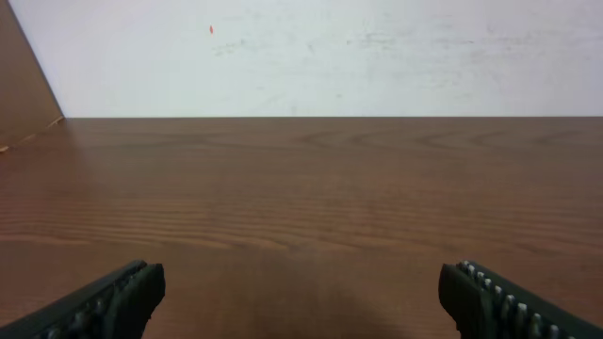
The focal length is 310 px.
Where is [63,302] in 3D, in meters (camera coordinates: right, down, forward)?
(-0.052, 0.029, 0.065)

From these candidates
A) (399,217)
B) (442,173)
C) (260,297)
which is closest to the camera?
(260,297)

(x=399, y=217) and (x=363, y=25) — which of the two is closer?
(x=399, y=217)

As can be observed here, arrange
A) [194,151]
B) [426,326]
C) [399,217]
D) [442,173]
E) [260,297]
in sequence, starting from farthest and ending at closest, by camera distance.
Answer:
[194,151] > [442,173] > [399,217] > [260,297] > [426,326]

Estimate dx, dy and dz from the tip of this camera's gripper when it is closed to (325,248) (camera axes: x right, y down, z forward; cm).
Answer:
(2.4, 5.0, 23.1)

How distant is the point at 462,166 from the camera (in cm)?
45.5

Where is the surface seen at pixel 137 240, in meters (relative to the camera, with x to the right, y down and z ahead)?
(-0.187, 0.079, 0.342)

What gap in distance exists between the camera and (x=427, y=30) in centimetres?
52.6

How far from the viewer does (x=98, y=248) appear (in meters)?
0.334

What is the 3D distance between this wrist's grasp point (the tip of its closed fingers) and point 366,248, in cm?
24.5

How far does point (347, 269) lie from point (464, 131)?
39.0 centimetres

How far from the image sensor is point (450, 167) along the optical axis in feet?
1.487

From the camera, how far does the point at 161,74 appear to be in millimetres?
593

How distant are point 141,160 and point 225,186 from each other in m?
0.172

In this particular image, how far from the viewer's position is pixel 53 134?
0.588 metres

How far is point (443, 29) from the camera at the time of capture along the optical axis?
1.720 ft

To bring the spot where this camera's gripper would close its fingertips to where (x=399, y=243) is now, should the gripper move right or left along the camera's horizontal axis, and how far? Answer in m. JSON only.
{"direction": "right", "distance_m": 0.105}

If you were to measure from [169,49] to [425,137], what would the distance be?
1.621ft

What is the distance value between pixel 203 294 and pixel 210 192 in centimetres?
16.1

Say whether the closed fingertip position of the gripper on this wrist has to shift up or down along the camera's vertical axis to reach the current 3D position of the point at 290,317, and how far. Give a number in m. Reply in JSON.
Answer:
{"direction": "down", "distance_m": 0.093}

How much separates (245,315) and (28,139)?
0.584m

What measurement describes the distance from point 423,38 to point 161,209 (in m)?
0.503

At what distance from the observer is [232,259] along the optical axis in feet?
1.038

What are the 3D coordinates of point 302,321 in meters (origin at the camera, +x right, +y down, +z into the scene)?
(-0.001, 0.128, 0.258)

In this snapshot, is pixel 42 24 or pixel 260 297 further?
pixel 42 24

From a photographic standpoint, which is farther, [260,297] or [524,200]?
[524,200]

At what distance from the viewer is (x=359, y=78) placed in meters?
0.577
